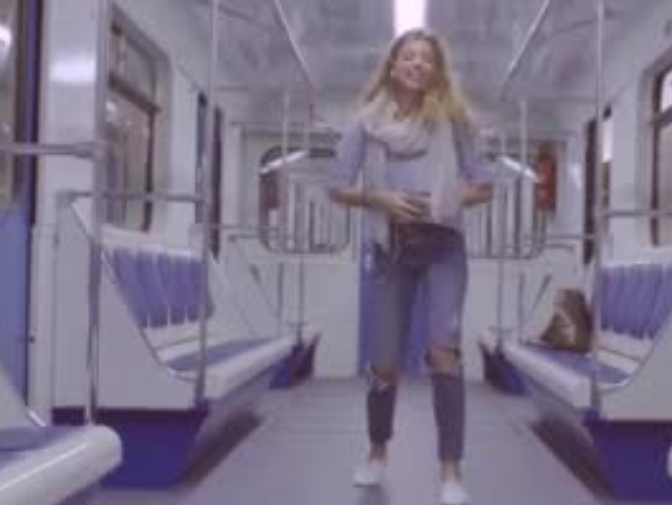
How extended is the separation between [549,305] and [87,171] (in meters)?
3.36

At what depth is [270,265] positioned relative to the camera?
8004 millimetres

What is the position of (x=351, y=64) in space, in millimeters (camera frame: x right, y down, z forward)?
(172, -1890, 9082)

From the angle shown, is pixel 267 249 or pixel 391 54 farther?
pixel 267 249

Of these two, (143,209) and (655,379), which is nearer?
(655,379)

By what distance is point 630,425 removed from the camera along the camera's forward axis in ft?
10.0

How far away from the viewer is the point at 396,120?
3.00m

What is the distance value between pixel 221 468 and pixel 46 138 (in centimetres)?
177

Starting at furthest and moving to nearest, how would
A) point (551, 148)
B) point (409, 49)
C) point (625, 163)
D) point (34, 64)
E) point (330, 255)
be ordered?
point (551, 148), point (330, 255), point (625, 163), point (34, 64), point (409, 49)

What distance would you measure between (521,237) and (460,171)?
269 centimetres

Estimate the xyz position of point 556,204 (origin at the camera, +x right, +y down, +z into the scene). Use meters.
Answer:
(2.58, -0.57, 10.18)

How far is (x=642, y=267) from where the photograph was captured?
4452 mm

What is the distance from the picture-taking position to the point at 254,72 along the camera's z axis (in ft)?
31.5

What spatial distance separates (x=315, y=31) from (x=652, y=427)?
5538 mm

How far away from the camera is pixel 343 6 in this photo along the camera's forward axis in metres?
7.09

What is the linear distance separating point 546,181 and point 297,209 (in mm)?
3528

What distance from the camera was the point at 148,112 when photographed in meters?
6.74

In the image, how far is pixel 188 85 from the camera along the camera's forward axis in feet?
24.2

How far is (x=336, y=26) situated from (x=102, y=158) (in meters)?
5.71

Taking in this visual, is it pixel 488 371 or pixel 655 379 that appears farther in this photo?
pixel 488 371

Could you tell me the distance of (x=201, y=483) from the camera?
11.1 ft

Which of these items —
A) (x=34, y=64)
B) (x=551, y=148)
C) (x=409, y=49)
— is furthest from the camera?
(x=551, y=148)

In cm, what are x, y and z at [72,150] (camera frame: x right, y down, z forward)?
(-61, -24, 221)
